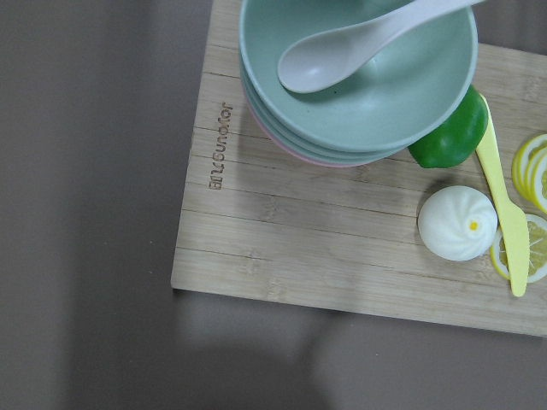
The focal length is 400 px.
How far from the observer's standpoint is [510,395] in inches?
13.78

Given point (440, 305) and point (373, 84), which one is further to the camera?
point (440, 305)

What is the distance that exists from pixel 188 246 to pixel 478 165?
0.25 m

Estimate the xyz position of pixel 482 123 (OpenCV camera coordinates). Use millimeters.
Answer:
(153, -59, 290)

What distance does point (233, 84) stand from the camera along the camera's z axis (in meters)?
0.32

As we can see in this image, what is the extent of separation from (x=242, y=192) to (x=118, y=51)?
0.16m

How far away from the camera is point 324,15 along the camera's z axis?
0.27 m

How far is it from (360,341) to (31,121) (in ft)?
1.09

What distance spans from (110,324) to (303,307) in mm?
163

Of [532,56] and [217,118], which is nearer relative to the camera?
[217,118]

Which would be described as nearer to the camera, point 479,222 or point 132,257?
point 479,222

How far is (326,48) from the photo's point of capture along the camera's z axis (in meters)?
0.26

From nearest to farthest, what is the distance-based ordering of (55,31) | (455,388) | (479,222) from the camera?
(479,222), (55,31), (455,388)

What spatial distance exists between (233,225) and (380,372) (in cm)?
18.2

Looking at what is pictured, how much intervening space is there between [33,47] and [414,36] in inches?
11.76

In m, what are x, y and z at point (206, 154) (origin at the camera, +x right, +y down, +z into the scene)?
(-0.055, -0.040, 0.319)

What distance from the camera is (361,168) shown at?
328 millimetres

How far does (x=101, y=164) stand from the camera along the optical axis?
1.078 feet

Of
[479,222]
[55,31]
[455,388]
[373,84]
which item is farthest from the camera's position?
[455,388]

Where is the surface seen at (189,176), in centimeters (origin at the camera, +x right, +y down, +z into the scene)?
(-6.9, -2.2, 31.9)

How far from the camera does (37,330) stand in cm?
32.7

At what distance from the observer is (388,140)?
0.781 ft

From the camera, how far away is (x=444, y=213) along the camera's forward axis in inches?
12.04
